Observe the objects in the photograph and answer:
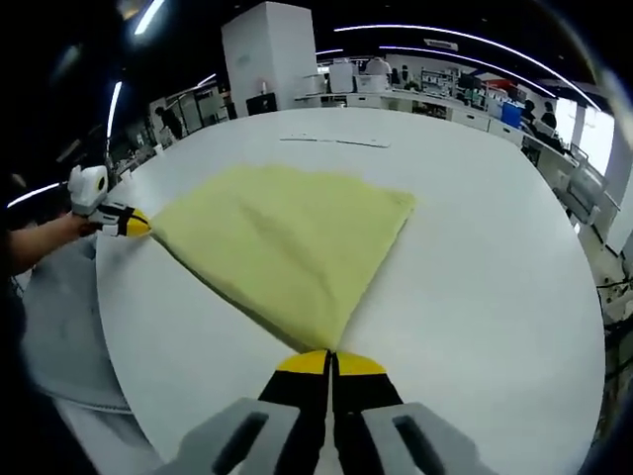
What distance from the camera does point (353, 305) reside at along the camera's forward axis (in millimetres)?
145

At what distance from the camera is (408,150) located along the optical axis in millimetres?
372

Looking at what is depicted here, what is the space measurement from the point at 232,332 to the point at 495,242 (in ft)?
0.91

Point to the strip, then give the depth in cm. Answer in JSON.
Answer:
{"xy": [334, 142], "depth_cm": 43.5}

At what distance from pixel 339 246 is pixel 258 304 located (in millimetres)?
85

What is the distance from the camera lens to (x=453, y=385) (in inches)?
3.95

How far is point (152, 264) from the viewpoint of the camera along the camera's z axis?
0.21 m

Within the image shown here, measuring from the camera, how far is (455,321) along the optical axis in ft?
0.43

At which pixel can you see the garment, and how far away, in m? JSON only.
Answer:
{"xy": [287, 242], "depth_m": 0.191}

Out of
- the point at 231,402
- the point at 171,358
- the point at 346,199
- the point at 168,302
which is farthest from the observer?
the point at 346,199

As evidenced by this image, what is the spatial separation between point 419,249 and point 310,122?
67.5cm

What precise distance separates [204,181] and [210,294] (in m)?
0.32

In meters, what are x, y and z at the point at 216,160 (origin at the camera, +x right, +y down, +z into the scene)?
(-0.304, -0.256, 0.474)

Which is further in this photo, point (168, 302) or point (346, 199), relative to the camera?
point (346, 199)

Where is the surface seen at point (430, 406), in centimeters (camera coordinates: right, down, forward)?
(6.6, 9.7, 9.4)

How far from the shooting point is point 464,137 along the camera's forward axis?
1.613ft

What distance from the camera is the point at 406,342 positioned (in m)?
0.13

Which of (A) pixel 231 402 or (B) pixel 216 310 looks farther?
(B) pixel 216 310

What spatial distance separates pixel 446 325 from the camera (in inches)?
5.20
